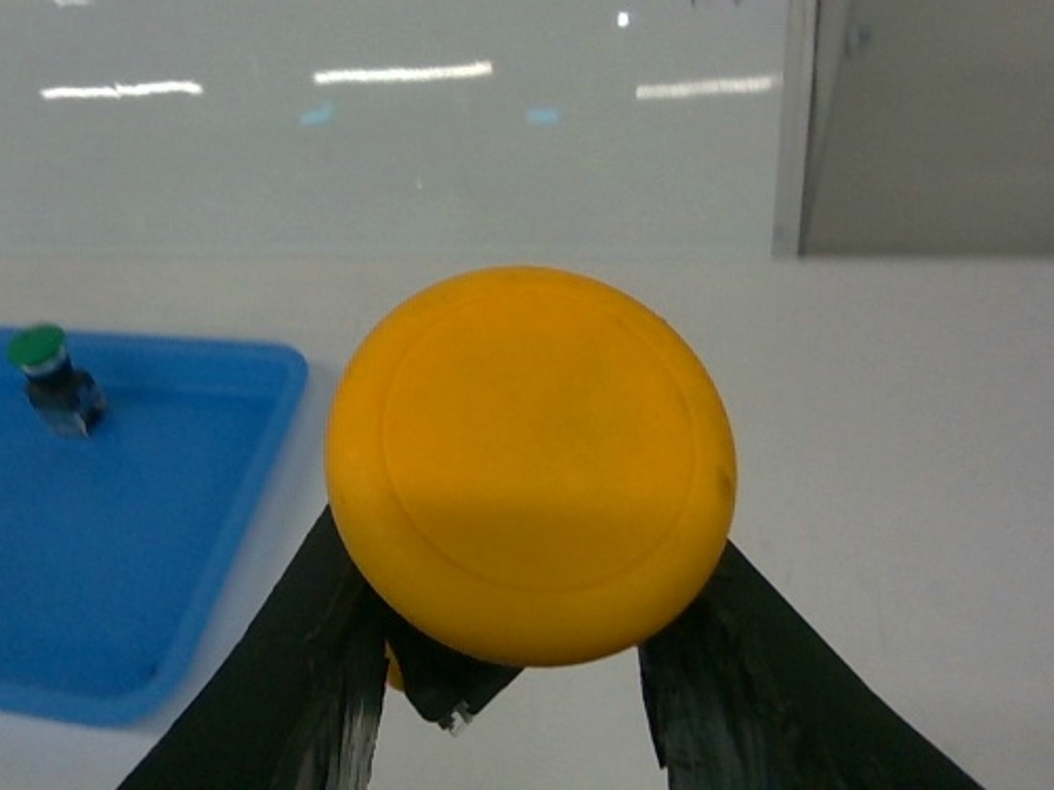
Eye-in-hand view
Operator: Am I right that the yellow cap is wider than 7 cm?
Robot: no
